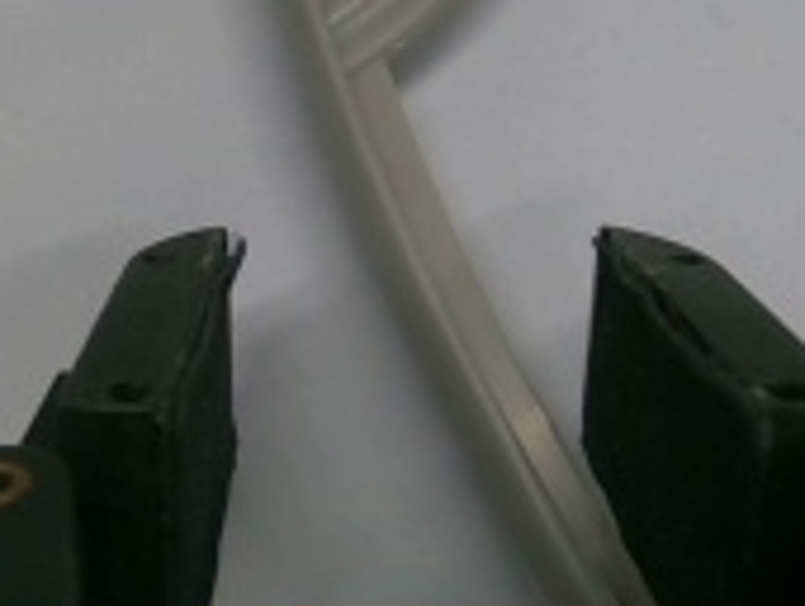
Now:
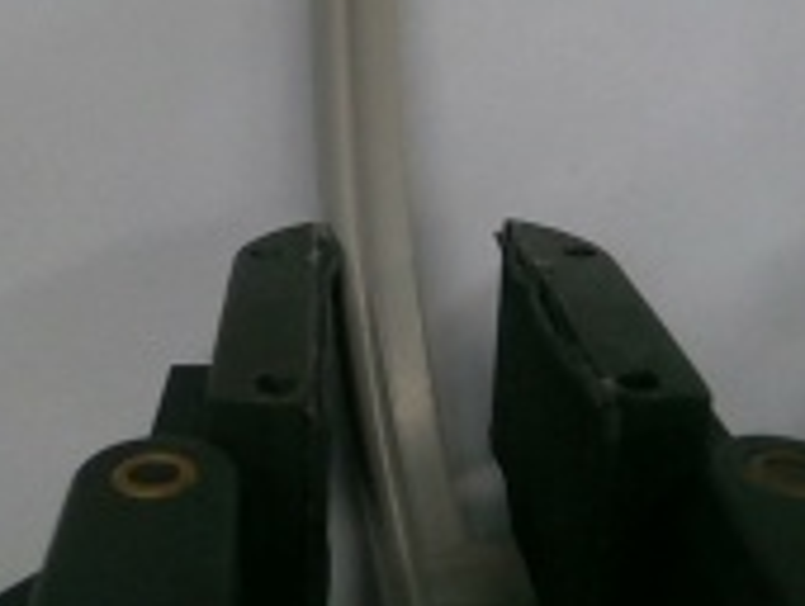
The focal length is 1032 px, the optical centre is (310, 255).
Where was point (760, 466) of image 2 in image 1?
on the gripper
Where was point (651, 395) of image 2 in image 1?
on the gripper
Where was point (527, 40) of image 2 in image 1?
out of view
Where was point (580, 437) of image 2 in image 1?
on the gripper
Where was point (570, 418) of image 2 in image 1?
on the gripper
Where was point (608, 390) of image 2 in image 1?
on the gripper
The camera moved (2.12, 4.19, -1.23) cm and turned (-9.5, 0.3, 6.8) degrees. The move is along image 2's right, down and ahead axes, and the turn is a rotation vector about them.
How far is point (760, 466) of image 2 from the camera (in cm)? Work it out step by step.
Match in image 1: it moves with the camera, so can't triangulate
Depth by eye ~ 6.6 cm
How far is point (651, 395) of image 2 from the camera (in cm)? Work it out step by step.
Match in image 1: it moves with the camera, so can't triangulate
Depth by eye ~ 6.7 cm
